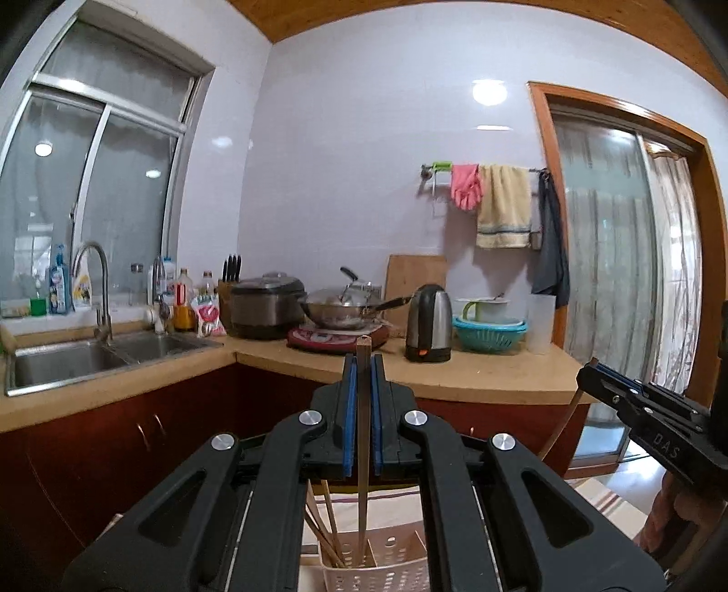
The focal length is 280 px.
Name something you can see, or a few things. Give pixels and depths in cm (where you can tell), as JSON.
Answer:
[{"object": "glass door", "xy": [614, 273]}, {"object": "sink", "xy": [68, 360]}, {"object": "white perforated utensil holder", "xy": [378, 565]}, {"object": "wooden chopstick", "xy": [363, 437]}, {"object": "L-shaped counter", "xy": [478, 374], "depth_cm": 70.5}]

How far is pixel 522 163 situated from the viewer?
1034mm

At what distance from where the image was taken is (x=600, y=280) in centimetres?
112.7

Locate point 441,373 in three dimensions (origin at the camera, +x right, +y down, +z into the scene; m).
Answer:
(0.208, 0.216, 0.721)

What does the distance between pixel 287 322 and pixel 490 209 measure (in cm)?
92.8

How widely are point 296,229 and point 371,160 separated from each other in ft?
1.74

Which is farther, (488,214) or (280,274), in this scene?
(280,274)

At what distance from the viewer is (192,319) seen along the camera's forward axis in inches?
41.50

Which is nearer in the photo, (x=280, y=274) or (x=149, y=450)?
(x=149, y=450)

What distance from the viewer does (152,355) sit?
666 millimetres

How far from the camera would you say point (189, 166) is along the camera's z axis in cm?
116.3

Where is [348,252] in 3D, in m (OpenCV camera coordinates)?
(-0.078, -0.201, 1.339)

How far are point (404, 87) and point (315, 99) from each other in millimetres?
544

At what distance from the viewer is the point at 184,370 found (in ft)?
2.16

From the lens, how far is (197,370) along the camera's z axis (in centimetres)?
70.4

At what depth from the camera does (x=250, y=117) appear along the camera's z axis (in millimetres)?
1516

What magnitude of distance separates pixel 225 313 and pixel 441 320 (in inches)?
34.79

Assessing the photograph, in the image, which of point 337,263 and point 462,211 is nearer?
point 462,211
